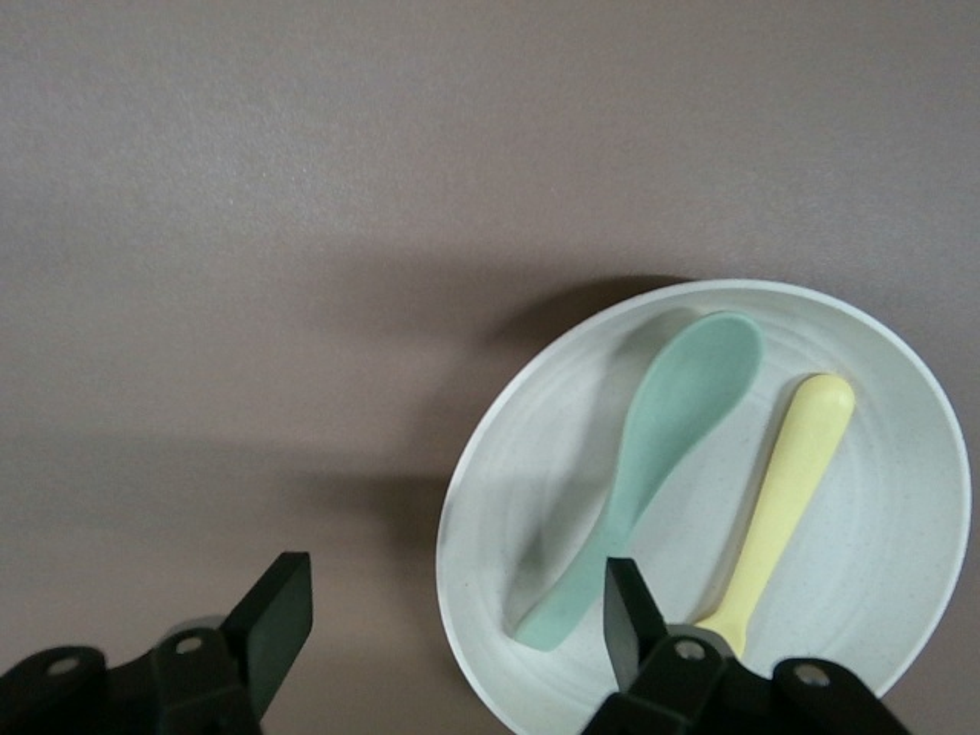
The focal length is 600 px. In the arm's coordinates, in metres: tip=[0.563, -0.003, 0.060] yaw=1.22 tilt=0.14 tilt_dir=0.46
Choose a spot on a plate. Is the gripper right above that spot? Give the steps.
Plate: pixel (858, 611)
Spot straight below the gripper: (452, 530)
Gap right in the image ≈ 0.168 m
Gap up in the image ≈ -0.055 m
Image right, in the arm's axes = (cos(yaw), sin(yaw)) = (cos(1.22), sin(1.22)) = (0.344, 0.939)
Image up, in the arm's axes = (-sin(yaw), cos(yaw)) = (-0.939, 0.344)
Move = gap right × image right + gap up × image up = 0.168 × (0.344, 0.939) + (-0.055) × (-0.939, 0.344) = (0.109, 0.139) m
Goal = tip + move = (0.563, -0.003) + (0.109, 0.139) = (0.672, 0.136) m
Length of the move = √(0.109² + 0.139²) = 0.177 m
Lined up (within 0.02 m)? 0.177 ≥ 0.02, so no
